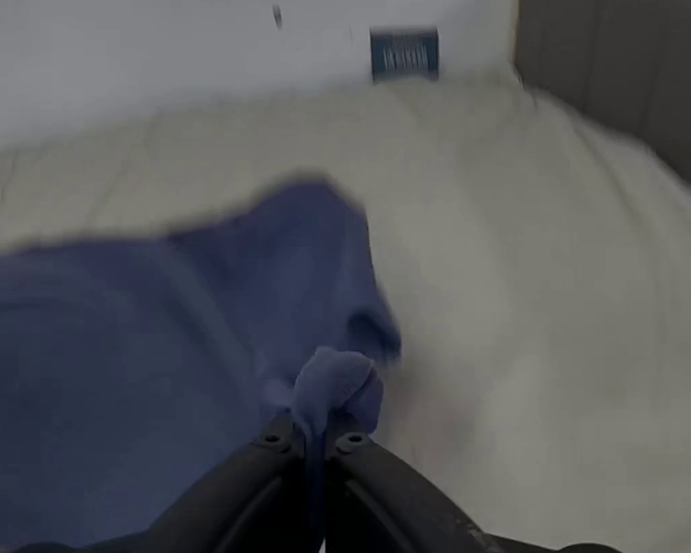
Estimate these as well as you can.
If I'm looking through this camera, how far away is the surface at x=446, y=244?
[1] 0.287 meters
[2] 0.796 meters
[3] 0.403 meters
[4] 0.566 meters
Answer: 3
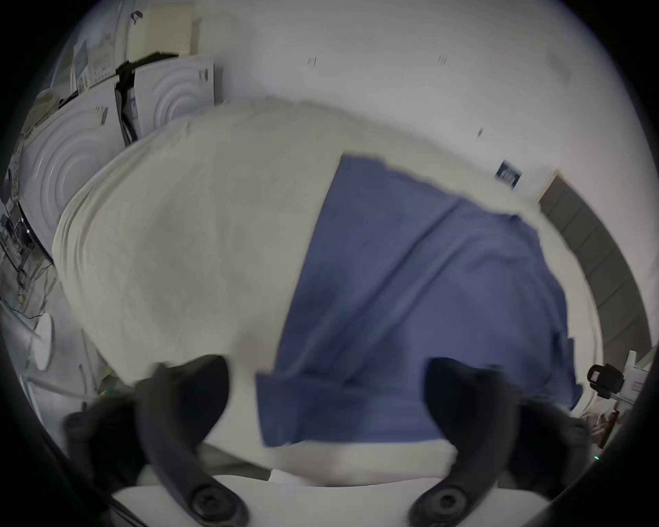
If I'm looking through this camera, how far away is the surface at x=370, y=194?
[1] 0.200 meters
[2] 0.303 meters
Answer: 2
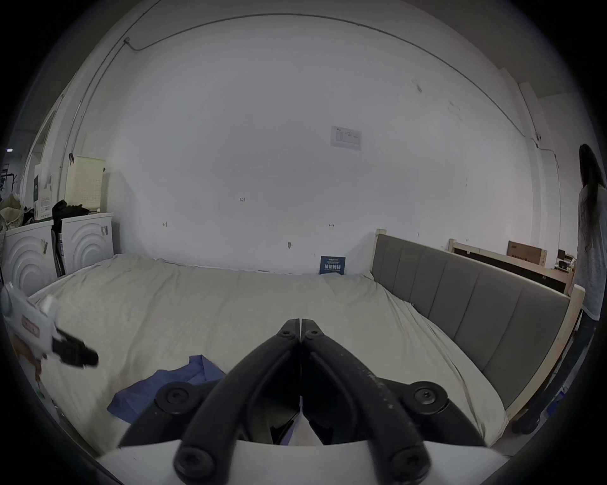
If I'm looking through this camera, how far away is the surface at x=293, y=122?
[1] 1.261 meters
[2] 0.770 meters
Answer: 2
